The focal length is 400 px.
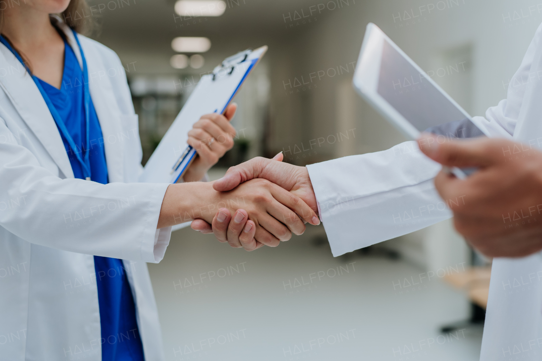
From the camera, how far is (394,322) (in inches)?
115

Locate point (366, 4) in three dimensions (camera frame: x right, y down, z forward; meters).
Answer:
(1.19, -2.20, 5.01)

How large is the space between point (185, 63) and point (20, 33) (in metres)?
10.8

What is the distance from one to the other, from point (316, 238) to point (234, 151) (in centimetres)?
640

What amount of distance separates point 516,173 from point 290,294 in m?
3.21

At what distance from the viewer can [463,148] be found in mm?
425

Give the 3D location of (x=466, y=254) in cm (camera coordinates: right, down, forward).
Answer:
(169, 64, 342)

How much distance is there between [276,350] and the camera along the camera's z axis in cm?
264

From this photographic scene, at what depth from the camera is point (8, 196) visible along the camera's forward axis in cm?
79

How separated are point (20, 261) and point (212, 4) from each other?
20.8ft

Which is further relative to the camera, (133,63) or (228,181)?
(133,63)

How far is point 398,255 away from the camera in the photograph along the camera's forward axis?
4414 mm

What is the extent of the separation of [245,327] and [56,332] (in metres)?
2.18

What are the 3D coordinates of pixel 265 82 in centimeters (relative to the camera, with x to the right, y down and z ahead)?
(-15, -256, 1053)

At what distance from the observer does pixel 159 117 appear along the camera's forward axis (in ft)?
37.3

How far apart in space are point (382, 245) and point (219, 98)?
4.00 m

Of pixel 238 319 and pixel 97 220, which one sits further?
pixel 238 319

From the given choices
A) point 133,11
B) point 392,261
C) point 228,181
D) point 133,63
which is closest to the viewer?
point 228,181

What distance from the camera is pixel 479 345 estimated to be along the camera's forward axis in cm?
257

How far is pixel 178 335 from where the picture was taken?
9.33 feet

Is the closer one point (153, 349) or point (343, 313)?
point (153, 349)

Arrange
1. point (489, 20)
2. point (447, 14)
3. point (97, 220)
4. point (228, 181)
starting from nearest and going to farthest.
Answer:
point (97, 220)
point (228, 181)
point (489, 20)
point (447, 14)

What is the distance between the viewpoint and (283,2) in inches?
247
